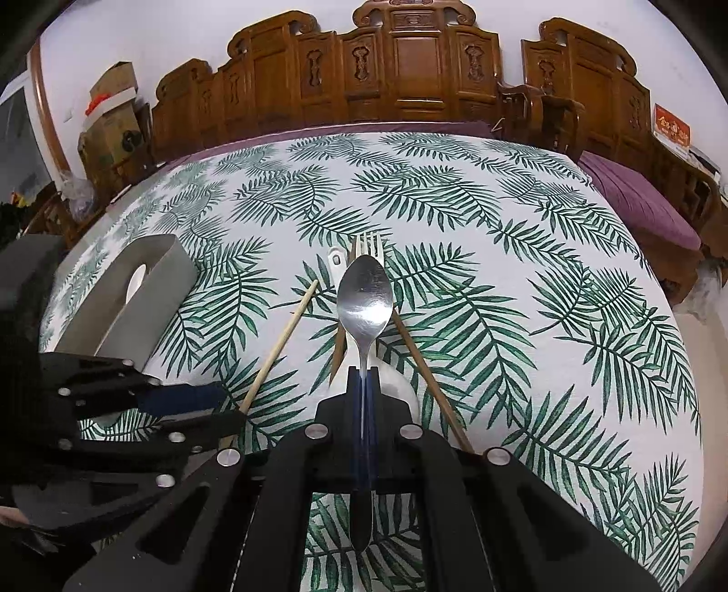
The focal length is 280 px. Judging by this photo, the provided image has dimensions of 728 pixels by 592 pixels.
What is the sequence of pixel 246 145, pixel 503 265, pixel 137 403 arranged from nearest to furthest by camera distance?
pixel 137 403 < pixel 503 265 < pixel 246 145

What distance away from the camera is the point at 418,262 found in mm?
246

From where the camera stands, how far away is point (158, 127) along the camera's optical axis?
1.246m

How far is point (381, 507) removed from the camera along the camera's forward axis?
12.6 cm

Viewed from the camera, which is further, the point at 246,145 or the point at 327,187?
the point at 246,145

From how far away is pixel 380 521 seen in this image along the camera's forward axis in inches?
4.77

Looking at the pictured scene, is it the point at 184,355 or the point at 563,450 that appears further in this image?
the point at 184,355

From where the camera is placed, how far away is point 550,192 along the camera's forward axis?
32.0cm

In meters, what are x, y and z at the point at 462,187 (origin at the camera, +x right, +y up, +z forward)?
(0.134, 0.160, 0.335)

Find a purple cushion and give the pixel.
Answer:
(637,201)

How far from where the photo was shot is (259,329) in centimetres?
21.7

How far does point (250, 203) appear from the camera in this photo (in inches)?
14.72

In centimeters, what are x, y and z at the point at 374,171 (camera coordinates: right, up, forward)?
(1.8, 20.5, 38.8)

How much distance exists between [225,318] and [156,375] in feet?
0.285

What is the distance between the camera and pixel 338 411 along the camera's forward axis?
0.092m

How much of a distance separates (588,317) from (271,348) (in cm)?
26.6

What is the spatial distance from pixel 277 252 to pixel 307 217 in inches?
2.65

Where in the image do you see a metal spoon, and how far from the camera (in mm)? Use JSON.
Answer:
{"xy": [364, 301], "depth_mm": 142}

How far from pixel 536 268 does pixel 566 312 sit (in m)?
0.055
